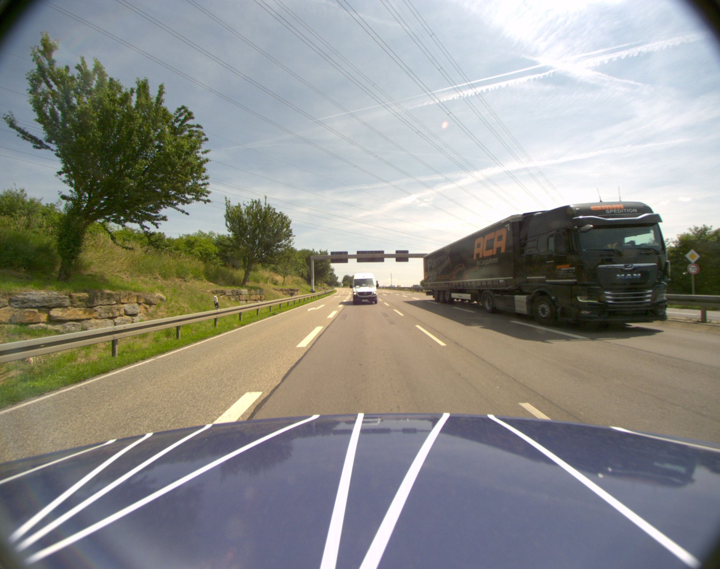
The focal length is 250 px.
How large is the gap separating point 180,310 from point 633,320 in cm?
1615

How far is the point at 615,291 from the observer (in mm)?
6681

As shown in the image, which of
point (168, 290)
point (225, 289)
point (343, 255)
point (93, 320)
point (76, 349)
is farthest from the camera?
point (343, 255)

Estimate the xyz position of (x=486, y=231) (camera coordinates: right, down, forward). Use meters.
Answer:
(5.74, -2.59, 11.63)

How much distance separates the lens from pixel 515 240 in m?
9.52

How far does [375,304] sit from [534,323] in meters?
12.2

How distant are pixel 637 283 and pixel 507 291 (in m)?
3.79

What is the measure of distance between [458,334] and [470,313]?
554 cm

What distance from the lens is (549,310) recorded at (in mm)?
7920

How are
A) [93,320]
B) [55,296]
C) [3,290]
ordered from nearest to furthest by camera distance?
[3,290]
[55,296]
[93,320]

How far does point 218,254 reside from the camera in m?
22.9

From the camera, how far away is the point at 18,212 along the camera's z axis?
990 centimetres

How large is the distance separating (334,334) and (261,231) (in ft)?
44.0

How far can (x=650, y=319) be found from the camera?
661cm

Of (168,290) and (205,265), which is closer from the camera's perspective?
(168,290)

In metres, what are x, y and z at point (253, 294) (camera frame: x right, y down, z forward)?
(-7.83, 0.51, 18.31)

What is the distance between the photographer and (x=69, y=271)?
7.53m

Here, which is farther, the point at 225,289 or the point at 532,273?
the point at 225,289

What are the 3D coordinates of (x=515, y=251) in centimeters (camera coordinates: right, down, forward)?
(581, -133, 953)

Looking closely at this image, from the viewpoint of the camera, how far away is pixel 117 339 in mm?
5930

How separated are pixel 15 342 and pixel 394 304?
1742 cm

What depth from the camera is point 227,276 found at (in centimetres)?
2058

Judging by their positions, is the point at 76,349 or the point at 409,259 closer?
the point at 76,349
